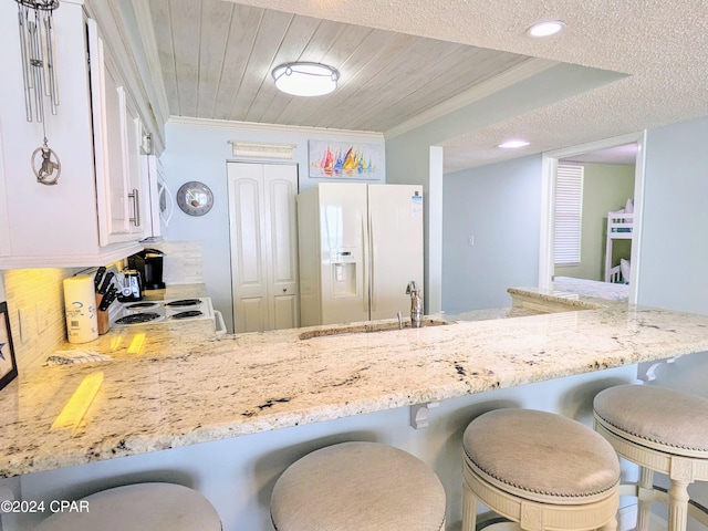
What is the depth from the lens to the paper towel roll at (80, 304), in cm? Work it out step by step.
Edges: (77, 275), (84, 343)
Real span across the view ~ 25.5 cm
Apparent span = sqrt((84 - 77)**2 + (343 - 275)**2) = 68 px
Focal length ~ 400 px
Depth = focal length * real span / apparent span = 400 * 25.5 / 68 = 150.0 cm
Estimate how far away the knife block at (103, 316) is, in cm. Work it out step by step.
Edges: (101, 294), (103, 335)
Real span across the view ~ 17.3 cm
Apparent span = sqrt((103 - 101)**2 + (335 - 294)**2) = 41 px
Depth = focal length * real span / apparent span = 400 * 17.3 / 41 = 168.8 cm
